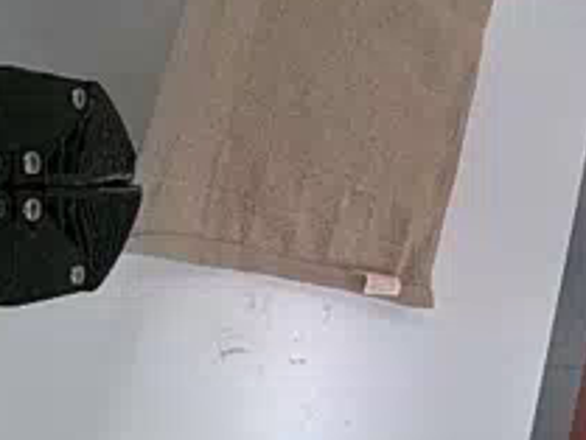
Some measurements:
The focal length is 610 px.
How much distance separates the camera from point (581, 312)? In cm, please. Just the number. 200.6
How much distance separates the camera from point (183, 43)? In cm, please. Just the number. 31.9
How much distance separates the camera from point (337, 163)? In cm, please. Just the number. 38.3
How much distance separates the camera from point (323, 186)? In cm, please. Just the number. 38.0
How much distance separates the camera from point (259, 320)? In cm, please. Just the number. 37.3
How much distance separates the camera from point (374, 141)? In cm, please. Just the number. 39.7
